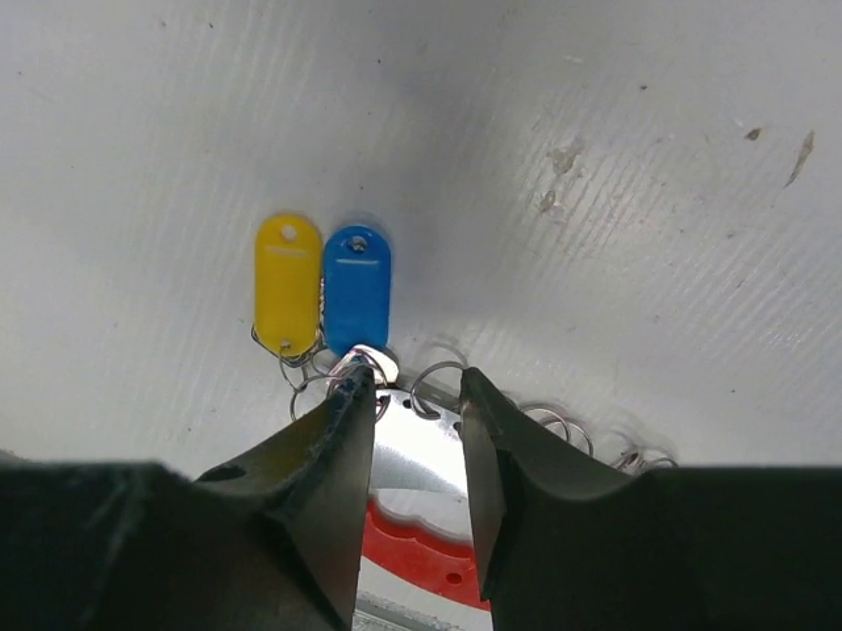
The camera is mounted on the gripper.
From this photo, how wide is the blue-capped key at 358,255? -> 2.2 cm
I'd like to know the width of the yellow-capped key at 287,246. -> 2.2 cm
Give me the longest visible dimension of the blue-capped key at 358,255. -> 4.0 cm
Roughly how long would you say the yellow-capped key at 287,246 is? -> 5.0 cm
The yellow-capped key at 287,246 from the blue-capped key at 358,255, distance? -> 2.4 cm
